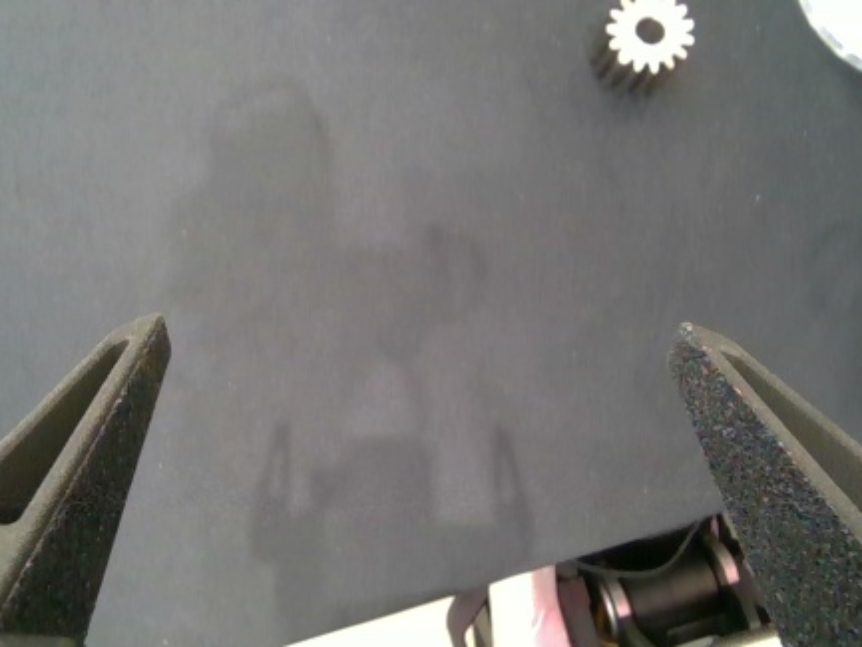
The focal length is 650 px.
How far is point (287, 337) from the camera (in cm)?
32.8
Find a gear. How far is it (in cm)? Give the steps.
Pixel: (647, 38)
Edges: (604, 44), (691, 44)
Apparent span = 691 - 604 = 87 px
Real span: about 4.3 cm
Distance = focal length * real span / apparent span = 650 * 4.3 / 87 = 32.1 cm
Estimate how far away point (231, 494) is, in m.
0.321
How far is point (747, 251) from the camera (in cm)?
33.2
